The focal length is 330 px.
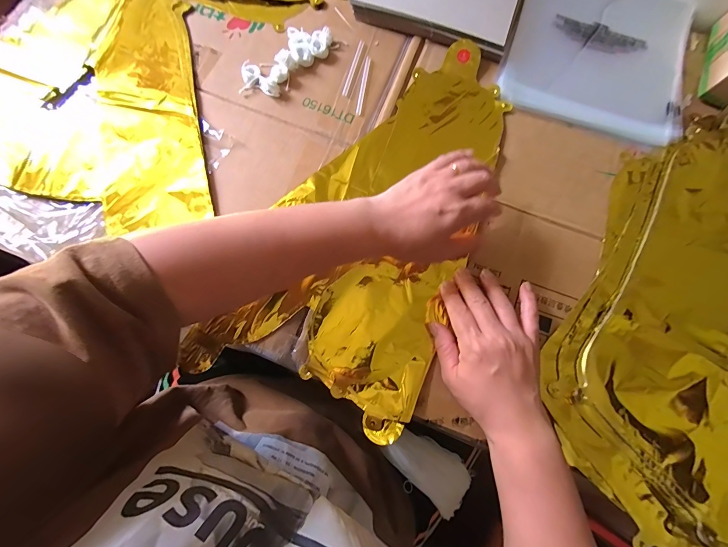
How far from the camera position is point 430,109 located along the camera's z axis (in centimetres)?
39.5

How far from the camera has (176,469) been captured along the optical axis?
21.3 centimetres

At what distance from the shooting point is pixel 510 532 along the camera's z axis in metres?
0.277

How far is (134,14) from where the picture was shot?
41.6 centimetres

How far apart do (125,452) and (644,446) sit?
437 millimetres

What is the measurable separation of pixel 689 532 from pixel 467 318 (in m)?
0.282

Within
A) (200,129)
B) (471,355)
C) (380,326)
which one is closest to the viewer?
(471,355)

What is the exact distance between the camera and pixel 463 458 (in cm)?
51.4

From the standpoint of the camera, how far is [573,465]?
1.023ft

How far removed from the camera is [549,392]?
334 mm

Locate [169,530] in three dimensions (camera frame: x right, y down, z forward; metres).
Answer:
(-0.101, 0.133, 0.172)

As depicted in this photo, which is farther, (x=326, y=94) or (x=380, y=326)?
(x=326, y=94)

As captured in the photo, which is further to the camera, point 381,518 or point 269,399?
point 269,399

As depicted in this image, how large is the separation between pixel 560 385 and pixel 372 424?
0.634 feet

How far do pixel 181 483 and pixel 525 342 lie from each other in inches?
11.15

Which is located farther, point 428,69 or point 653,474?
point 428,69

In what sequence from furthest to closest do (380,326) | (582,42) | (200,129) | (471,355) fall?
(582,42) > (200,129) > (380,326) > (471,355)

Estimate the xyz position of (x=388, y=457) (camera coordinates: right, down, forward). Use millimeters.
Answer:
(35, 262, 472)

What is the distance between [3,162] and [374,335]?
0.462 m

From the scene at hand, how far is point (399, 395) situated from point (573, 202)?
290mm

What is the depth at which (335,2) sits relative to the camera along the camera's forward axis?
0.428 meters

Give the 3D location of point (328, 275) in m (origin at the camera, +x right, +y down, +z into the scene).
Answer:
(-0.037, 0.002, 0.350)

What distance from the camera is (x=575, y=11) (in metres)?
0.434
